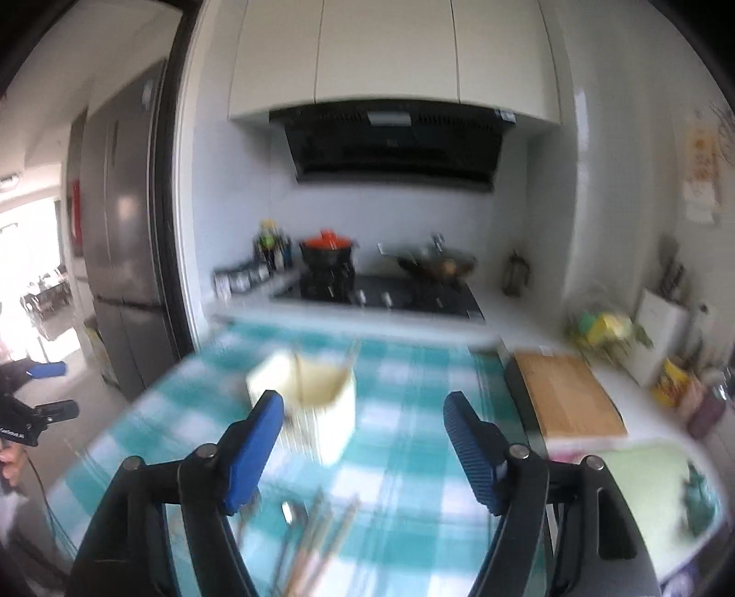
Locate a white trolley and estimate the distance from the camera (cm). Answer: can't see any white trolley
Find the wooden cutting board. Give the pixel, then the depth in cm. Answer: [567, 394], 47.8 cm
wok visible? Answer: yes
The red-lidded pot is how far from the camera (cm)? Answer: 103.9 cm
